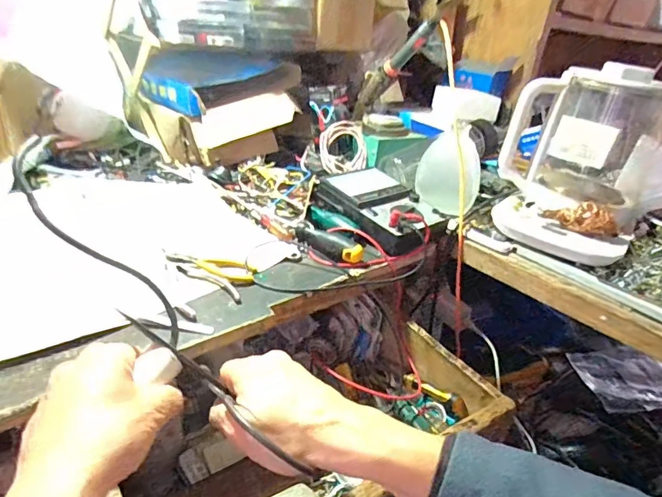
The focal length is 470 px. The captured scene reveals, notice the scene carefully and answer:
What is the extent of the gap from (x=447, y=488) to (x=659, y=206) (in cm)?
58.4

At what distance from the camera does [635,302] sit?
521 mm

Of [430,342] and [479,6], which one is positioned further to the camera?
[479,6]

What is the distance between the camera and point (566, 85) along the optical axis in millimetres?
599

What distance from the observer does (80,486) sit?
24.8 cm

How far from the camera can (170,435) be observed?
1.680 ft

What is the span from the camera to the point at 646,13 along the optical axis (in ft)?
4.200

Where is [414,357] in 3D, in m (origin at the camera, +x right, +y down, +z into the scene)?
(0.110, 0.143, 0.614)

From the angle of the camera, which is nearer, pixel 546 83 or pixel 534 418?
pixel 546 83

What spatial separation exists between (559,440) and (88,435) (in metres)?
0.784

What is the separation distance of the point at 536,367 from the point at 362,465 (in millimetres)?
725

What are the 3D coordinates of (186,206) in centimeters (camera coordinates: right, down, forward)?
(-20.1, -5.9, 64.8)

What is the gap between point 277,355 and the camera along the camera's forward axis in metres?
0.382

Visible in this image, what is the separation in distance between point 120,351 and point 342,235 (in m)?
0.321

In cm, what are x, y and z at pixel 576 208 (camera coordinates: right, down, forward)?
(31.1, -5.1, 59.3)

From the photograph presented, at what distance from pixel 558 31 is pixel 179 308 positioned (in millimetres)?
1050

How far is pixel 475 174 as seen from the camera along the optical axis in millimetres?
664

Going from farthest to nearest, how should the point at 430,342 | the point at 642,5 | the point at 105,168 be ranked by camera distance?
the point at 642,5 → the point at 105,168 → the point at 430,342

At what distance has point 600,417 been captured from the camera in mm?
770

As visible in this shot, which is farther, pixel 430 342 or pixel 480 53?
pixel 480 53

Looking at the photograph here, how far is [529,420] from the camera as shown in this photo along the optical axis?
851 mm

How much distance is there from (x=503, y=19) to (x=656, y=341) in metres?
0.866

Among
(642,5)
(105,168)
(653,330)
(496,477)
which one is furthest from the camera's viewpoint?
(642,5)
